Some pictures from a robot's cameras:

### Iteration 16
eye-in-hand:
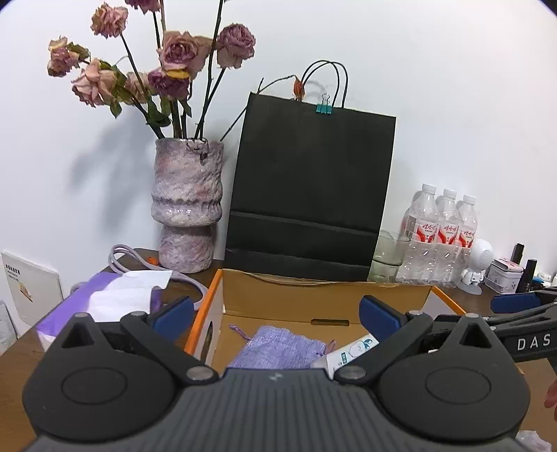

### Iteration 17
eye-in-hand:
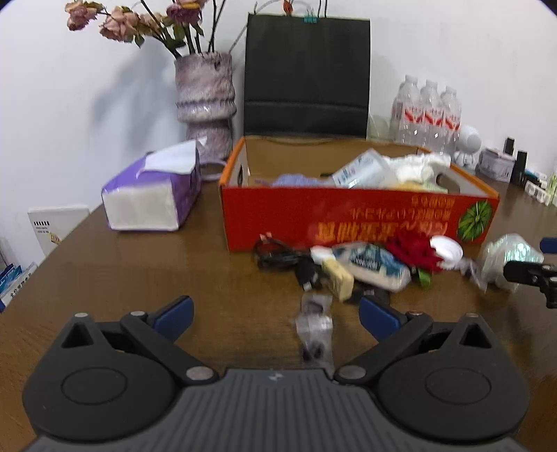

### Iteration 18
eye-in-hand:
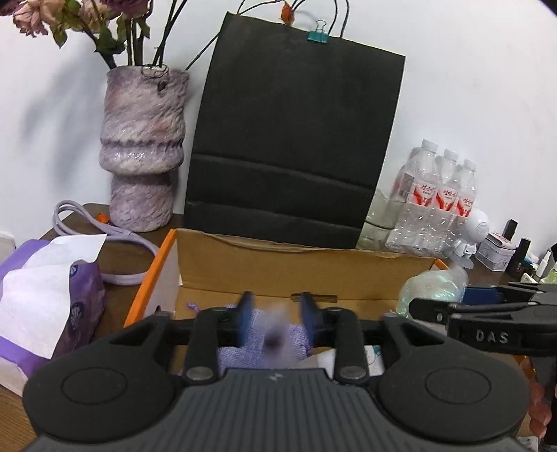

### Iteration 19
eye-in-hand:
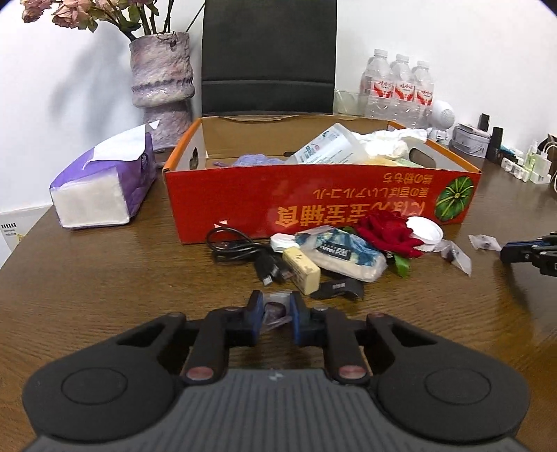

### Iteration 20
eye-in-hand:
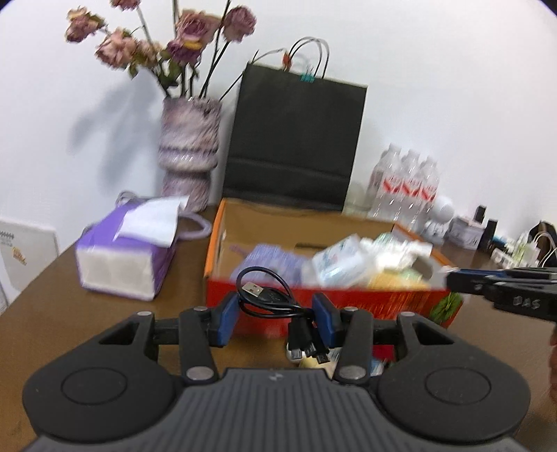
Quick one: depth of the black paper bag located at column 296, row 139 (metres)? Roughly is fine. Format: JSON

{"answer_m": 0.49}

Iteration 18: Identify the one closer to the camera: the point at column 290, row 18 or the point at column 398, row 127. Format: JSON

{"answer": "point at column 290, row 18"}

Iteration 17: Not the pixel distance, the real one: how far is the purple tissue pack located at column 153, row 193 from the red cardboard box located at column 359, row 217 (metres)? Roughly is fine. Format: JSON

{"answer_m": 0.22}

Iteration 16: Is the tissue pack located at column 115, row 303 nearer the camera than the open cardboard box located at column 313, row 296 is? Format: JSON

{"answer": true}

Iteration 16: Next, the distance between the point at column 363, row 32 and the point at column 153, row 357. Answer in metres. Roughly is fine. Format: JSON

{"answer_m": 0.64}

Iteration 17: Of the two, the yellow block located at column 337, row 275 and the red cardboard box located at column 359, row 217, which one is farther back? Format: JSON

{"answer": "red cardboard box"}

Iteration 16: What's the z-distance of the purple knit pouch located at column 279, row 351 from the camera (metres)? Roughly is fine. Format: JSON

{"answer_m": 0.28}

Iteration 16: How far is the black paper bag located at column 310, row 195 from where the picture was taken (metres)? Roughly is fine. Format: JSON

{"answer_m": 0.42}

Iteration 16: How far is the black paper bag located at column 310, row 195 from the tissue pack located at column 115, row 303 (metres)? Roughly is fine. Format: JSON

{"answer_m": 0.32}

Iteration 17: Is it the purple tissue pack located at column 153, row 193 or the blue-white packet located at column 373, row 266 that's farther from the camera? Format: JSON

{"answer": "purple tissue pack"}

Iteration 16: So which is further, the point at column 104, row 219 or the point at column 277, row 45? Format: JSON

{"answer": "point at column 104, row 219"}

